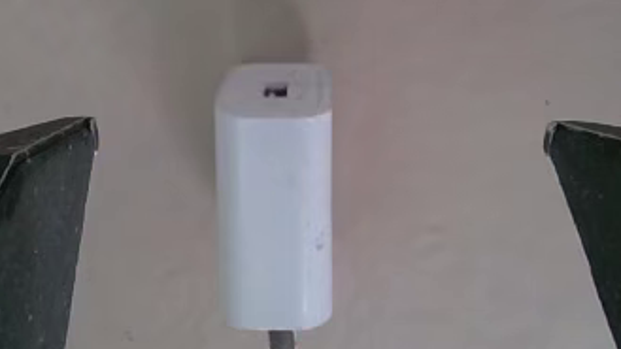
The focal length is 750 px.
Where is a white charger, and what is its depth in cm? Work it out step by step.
Location: (274, 106)
Edges: (219, 211), (331, 211)
Size in the image = 331 − 219 = 112 px
True size ≈ 2.3 cm
Depth = focal length × true size ÷ size in the image = 750 × 2.3 ÷ 112 = 15.4 cm
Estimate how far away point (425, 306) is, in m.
0.183
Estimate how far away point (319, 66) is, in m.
0.174
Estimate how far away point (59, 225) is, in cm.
9.1
